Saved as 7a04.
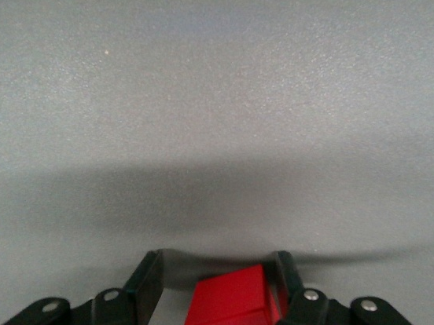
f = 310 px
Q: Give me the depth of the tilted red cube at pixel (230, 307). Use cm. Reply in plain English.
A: That's 12.4 cm.
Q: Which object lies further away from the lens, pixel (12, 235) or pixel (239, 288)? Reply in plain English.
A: Probably pixel (12, 235).
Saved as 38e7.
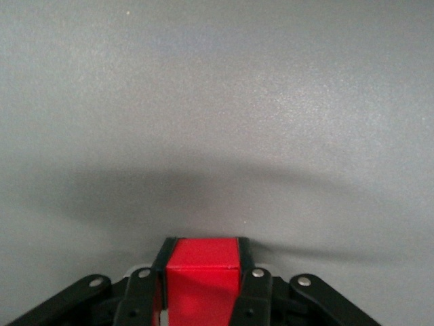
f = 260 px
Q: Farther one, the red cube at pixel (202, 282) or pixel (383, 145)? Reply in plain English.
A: Pixel (383, 145) is the more distant one.
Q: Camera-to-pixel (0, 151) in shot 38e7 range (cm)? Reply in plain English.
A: Around 16.3 cm.
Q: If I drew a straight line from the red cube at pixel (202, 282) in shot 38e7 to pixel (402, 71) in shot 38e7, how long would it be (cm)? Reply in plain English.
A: Around 15.6 cm, point to point.
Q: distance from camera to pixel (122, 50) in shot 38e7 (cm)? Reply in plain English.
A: About 15.5 cm from the camera.
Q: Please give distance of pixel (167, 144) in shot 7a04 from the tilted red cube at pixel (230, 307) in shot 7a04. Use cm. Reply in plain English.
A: Around 8.0 cm, point to point.
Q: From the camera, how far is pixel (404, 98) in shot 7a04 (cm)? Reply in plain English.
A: Roughly 13.9 cm from the viewpoint.
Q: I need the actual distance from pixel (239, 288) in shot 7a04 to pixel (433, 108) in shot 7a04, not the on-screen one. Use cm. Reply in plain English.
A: Roughly 12.4 cm.
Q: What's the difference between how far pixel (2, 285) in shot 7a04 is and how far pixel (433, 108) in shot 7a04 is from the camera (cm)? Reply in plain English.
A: Roughly 3.0 cm farther from the camera.
